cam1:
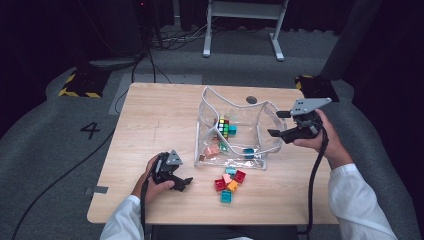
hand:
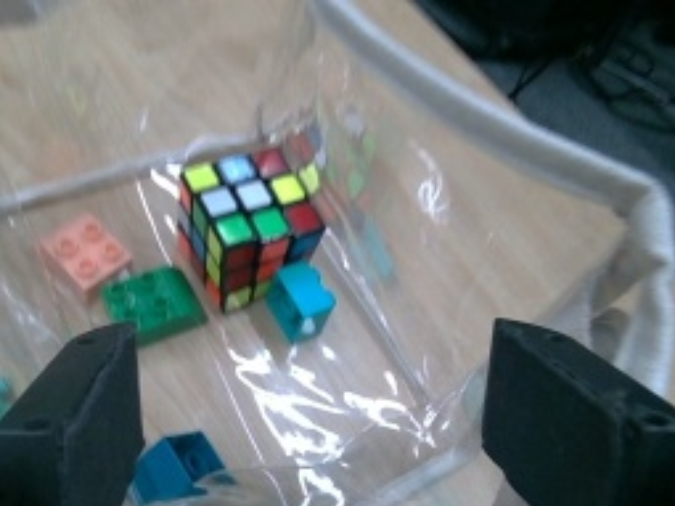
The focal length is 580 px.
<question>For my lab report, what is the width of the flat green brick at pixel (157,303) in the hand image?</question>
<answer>around 4.4 cm</answer>
